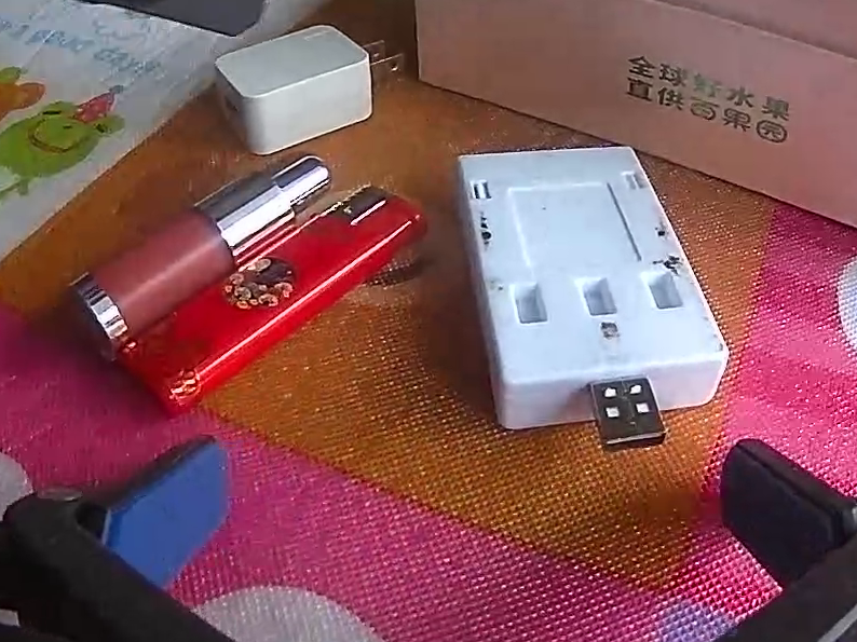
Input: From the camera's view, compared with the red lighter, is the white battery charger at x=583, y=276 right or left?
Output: right
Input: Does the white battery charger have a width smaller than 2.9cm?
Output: no
